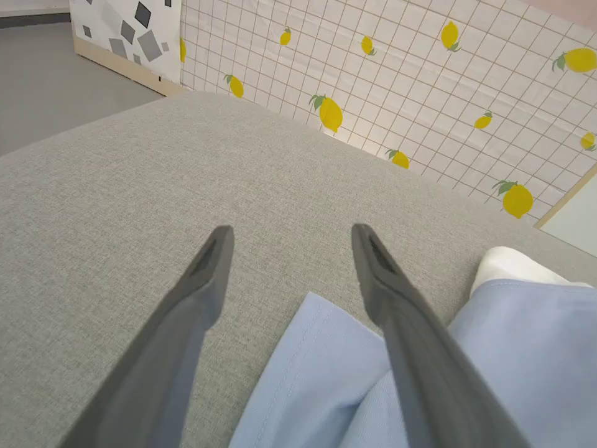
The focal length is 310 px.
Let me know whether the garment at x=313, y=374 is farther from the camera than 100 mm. Yes.
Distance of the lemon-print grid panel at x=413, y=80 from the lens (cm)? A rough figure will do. Approximately 80 cm.
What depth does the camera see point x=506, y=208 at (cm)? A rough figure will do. Approximately 89 cm.
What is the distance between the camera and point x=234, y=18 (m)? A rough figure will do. Approximately 0.87 m.
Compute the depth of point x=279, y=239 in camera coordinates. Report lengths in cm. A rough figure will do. Approximately 25 cm.
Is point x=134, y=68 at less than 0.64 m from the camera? No.
